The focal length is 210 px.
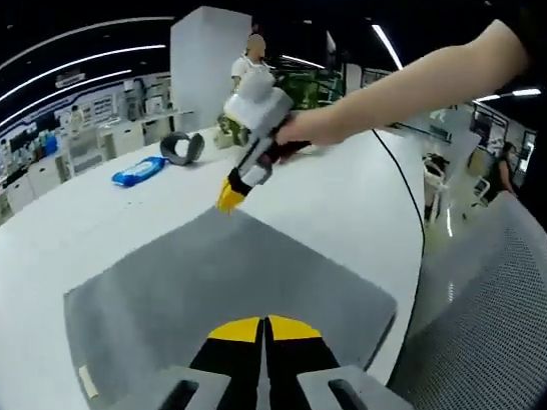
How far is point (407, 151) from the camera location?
954 millimetres

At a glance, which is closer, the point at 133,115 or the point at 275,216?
the point at 275,216

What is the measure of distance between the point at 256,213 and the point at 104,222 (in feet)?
1.149

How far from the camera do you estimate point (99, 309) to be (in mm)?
190

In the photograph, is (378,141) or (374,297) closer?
(374,297)

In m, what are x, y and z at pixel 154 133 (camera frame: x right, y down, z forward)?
(-2.153, -1.346, 3.295)

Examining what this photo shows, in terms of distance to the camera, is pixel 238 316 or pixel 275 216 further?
pixel 275 216

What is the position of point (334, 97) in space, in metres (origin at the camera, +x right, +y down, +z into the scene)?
(0.563, -1.016, 1.752)

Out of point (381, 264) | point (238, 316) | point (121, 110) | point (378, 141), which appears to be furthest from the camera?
point (121, 110)

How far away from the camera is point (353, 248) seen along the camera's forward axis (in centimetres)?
32.4

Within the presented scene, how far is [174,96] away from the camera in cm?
324.5

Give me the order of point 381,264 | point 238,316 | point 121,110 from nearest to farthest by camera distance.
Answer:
point 238,316, point 381,264, point 121,110

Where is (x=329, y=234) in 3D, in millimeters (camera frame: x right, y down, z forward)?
(96, 50, 355)

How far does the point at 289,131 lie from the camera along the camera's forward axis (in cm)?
24.7

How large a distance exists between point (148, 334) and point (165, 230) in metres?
0.206

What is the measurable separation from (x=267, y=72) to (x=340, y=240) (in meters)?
0.277

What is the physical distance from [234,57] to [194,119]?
1294mm

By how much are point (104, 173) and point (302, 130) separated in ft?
2.640

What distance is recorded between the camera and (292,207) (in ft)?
1.401

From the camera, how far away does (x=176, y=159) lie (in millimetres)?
636

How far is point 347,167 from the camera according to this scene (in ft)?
2.115

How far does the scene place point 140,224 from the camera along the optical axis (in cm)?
36.3

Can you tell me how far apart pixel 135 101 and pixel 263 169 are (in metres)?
3.550
